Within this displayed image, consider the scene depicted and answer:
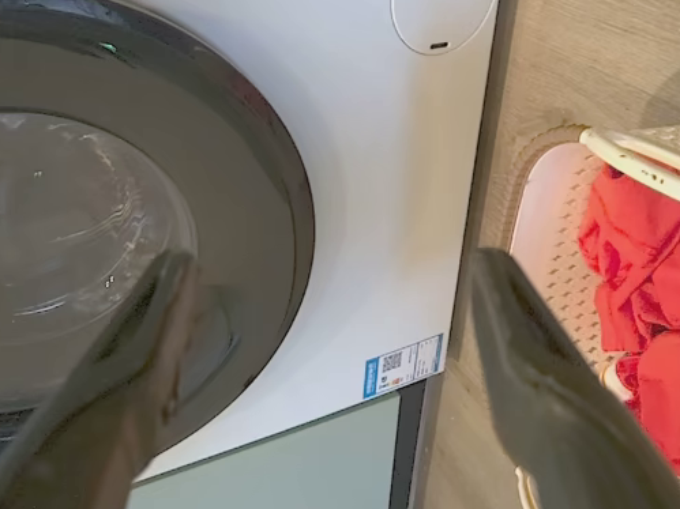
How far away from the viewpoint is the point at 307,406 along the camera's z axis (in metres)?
0.790

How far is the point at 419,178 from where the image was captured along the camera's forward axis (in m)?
0.669

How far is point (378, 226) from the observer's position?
678 mm

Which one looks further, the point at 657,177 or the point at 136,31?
the point at 136,31

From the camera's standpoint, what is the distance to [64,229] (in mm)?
564

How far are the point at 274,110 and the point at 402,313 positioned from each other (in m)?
0.334

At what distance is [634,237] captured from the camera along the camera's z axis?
0.434 m

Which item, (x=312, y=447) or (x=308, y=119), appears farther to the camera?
(x=312, y=447)

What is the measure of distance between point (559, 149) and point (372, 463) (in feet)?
2.047

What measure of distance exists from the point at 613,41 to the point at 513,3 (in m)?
0.126

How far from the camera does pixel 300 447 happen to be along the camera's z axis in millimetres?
844

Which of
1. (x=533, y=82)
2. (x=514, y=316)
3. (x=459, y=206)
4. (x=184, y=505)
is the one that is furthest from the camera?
(x=184, y=505)

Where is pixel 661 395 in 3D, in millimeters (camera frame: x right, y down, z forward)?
(221, 96, 485)

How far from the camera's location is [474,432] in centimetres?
91.0

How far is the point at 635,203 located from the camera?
423 mm

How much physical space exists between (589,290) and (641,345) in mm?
55

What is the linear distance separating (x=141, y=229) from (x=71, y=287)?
0.288ft

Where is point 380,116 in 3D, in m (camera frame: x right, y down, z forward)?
(0.037, -0.126, 0.603)

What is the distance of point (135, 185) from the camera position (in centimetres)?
54.8

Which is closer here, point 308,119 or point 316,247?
point 308,119

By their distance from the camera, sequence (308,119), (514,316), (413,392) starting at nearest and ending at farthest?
(514,316) < (308,119) < (413,392)

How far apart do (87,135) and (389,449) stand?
1.988ft

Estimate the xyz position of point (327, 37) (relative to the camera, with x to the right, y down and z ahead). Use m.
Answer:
(-0.010, -0.178, 0.535)
